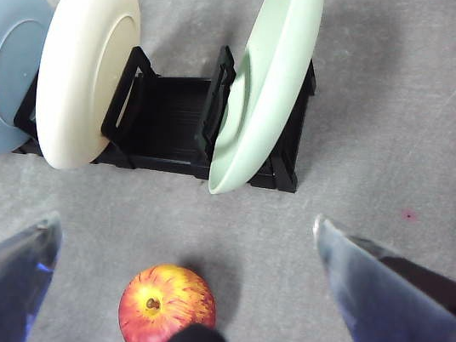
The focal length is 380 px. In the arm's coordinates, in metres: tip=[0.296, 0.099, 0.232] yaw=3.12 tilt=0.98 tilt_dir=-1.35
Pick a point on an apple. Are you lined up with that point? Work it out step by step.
Apple: at (164, 307)
Spot straight below the gripper: (277, 323)
Gap right in the image ≈ -0.073 m
Gap up in the image ≈ 0.004 m
Image right, in the arm's axes = (cos(yaw), sin(yaw)) = (cos(3.12), sin(3.12)) = (-1.000, 0.022)
Image up, in the arm's axes = (-sin(yaw), cos(yaw)) = (-0.022, -1.000)
Move = gap right × image right + gap up × image up = -0.073 × (-1.000, 0.022) + 0.004 × (-0.022, -1.000) = (0.073, -0.006) m
Target = tip + move = (0.296, 0.099) + (0.073, -0.006) = (0.369, 0.093) m
Length of the move = √(0.073² + (-0.006)²) = 0.073 m
Lined up (within 0.02 m)? 0.073 ≥ 0.02, so no
